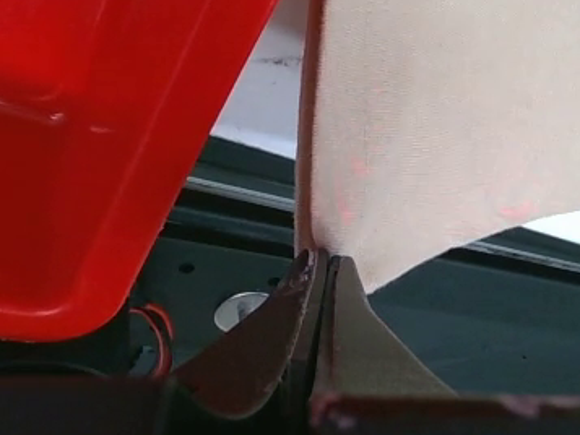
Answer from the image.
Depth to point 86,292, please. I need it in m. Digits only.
0.186
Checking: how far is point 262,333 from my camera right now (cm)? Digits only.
9.6
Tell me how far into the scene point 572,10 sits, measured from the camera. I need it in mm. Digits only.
224
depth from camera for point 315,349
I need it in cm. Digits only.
8.9
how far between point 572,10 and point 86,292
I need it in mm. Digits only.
192
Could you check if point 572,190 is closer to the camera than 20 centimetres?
no
